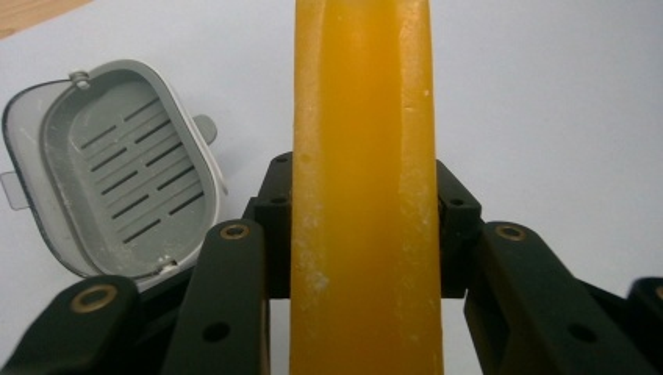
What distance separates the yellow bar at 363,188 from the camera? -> ~7.3 centimeters
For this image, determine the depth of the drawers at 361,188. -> not in view
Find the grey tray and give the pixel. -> 118,167
